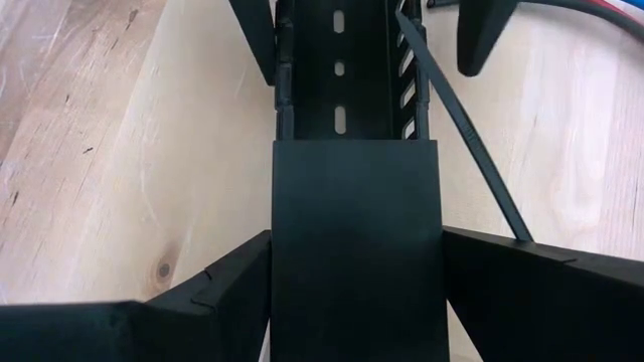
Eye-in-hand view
**What's the distance between point (138, 145) and point (419, 187) in inches?**
4.8

**Given 4 inches, is point (531, 57) nearer the camera than that? True or false?**
False

**Depth to point (467, 201), please. Measure in inches.**
5.7

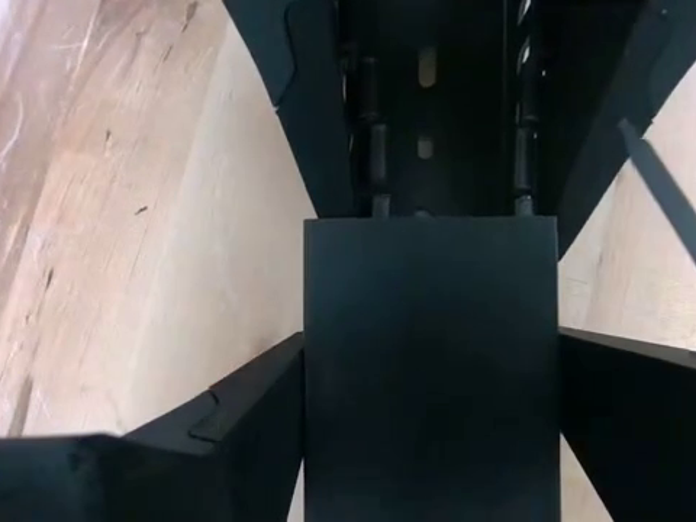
**What's the distance between point (260, 337) and point (635, 39) in inches?**
4.7

**Given 1.9 inches, is point (585, 106) nearer the camera than that? True or false?**
False

**Depth to point (260, 337), please. Measure in inches.**
5.8

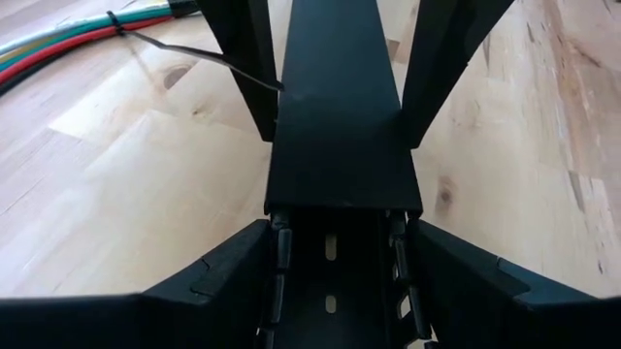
**What's the distance between point (147, 25) and point (331, 328) in inches?**
10.6

**Given 8 inches, is point (502, 242) nearer the camera than that? True or false?**
True

**Depth to point (23, 192), please. Measure in inches.**
6.0

